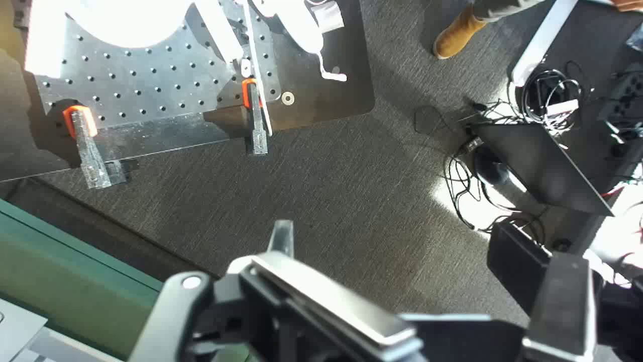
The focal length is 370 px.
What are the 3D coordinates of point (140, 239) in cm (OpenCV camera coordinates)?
(-57.6, 17.7, 116.7)

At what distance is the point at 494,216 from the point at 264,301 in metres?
1.544

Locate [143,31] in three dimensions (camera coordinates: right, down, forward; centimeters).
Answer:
(-22.6, -19.1, 46.5)

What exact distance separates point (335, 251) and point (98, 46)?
101.4 cm

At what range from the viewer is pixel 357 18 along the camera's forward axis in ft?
1.816

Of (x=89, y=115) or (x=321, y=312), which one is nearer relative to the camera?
(x=321, y=312)

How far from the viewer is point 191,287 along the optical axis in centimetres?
9.5

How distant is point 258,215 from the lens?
1.245m

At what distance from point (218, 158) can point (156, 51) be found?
730mm

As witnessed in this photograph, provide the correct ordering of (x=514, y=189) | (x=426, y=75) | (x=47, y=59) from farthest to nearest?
(x=514, y=189), (x=426, y=75), (x=47, y=59)

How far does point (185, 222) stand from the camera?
118.8 cm

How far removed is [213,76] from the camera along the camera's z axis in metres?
0.504

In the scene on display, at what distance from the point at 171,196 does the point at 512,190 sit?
1.279 m

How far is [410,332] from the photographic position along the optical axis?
0.074m

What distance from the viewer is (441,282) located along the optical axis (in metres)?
1.459

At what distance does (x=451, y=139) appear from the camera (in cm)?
139.1

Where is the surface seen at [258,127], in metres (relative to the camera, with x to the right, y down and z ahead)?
(-0.091, -0.078, 0.517)

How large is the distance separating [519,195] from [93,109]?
1.499 metres

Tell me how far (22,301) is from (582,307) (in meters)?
0.919

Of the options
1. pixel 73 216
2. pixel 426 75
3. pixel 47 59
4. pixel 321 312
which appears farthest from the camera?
pixel 426 75

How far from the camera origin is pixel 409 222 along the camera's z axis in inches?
54.73

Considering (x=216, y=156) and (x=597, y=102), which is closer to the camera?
(x=216, y=156)
